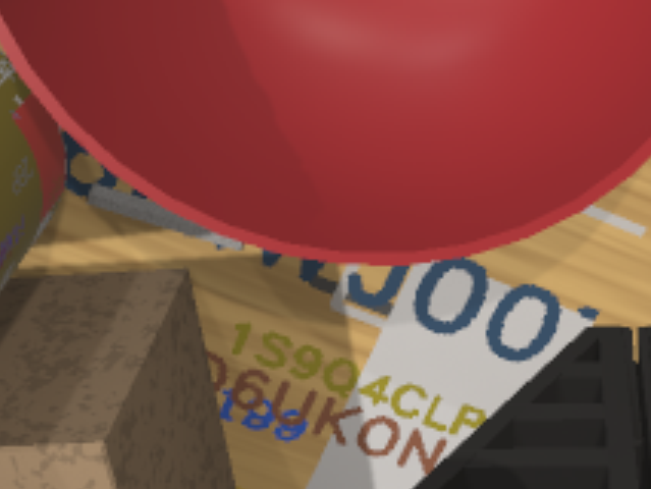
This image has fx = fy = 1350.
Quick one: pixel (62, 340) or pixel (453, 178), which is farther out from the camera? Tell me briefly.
Farther: pixel (62, 340)
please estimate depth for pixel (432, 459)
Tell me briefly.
Looks like 0.379 m.
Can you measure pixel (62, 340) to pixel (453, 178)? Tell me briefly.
I get 0.106 m.
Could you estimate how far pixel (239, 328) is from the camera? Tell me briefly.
Maybe 0.367 m.
